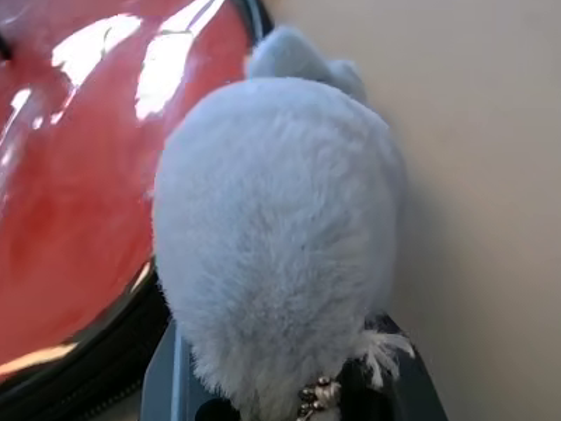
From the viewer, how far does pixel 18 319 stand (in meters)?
0.171

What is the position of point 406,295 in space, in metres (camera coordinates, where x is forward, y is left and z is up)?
(0.164, -0.037, -0.025)

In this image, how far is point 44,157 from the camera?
0.654 ft

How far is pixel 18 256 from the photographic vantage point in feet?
0.600

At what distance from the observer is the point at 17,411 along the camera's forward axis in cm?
16.2

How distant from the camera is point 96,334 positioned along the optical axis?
0.163 metres

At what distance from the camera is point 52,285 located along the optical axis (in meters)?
0.175

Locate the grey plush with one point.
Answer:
[275,225]

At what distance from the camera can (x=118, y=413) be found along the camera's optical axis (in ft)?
0.558

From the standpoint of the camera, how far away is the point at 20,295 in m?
0.176

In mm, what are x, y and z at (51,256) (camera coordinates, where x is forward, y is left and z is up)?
(181, 76, -15)
